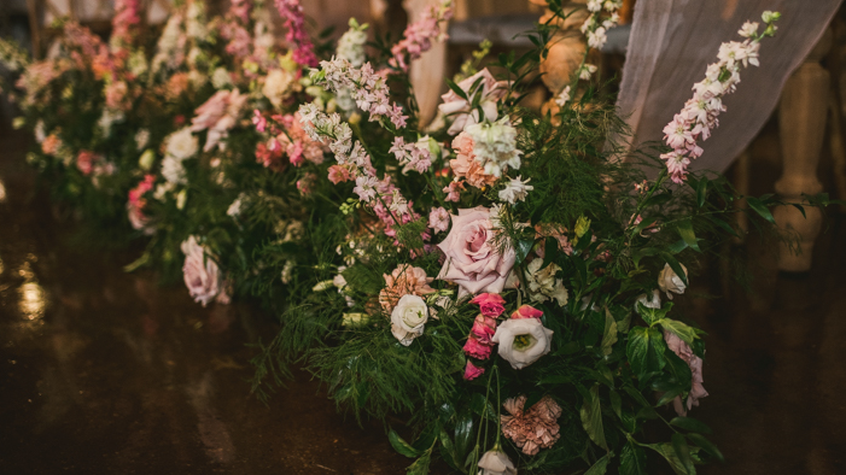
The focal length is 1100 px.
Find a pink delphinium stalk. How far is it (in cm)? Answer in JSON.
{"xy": [711, 98], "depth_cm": 141.5}
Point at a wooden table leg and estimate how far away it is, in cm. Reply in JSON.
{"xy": [801, 153], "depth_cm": 199.9}
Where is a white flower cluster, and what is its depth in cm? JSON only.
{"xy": [610, 1], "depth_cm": 165.4}
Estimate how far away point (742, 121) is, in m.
1.896
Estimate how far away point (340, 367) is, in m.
1.518
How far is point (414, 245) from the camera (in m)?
1.549
